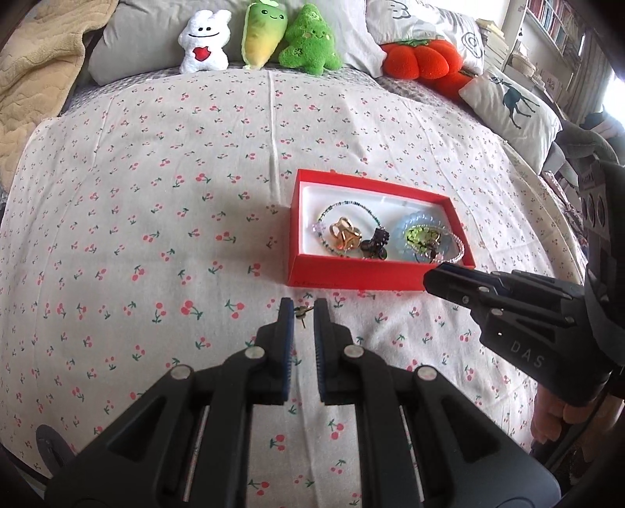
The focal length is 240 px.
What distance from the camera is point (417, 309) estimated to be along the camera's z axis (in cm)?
21.5

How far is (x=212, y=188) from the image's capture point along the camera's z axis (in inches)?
9.64

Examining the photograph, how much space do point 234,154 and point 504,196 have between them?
52.7 centimetres

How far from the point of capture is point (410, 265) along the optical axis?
0.588 feet

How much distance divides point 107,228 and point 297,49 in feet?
1.76

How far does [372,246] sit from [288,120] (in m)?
0.25

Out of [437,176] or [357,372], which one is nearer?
[357,372]

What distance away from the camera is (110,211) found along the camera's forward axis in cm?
21.1

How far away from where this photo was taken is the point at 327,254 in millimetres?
196

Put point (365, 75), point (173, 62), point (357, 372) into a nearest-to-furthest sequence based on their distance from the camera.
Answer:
point (357, 372), point (173, 62), point (365, 75)

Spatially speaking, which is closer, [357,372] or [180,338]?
[357,372]

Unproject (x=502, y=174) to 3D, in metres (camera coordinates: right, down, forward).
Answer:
(0.479, -0.171, 0.408)

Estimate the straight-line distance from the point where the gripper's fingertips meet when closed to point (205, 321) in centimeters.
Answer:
9.1

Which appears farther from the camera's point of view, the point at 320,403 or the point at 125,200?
the point at 125,200

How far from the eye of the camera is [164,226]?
0.21 meters

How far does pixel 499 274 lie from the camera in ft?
0.42

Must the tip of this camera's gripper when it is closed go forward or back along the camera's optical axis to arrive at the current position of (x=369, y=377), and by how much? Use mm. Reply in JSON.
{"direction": "back", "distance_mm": 66}

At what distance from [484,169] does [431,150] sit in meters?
0.16

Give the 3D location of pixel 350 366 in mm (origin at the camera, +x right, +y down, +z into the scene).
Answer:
(16, 40, 72)

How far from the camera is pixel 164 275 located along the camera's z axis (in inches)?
7.30

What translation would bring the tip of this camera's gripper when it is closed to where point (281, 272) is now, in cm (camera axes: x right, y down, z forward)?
(-1.9, -1.1, 8.4)

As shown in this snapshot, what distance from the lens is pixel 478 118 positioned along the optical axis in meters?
0.58

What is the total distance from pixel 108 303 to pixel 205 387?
0.17 metres

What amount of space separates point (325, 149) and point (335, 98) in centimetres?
13.1

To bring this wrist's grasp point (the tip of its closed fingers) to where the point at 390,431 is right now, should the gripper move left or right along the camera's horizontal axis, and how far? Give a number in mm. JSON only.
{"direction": "right", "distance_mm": 22}

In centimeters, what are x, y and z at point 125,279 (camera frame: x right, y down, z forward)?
(-16.1, 3.0, 17.5)

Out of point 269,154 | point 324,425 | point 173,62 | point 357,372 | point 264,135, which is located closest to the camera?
point 357,372
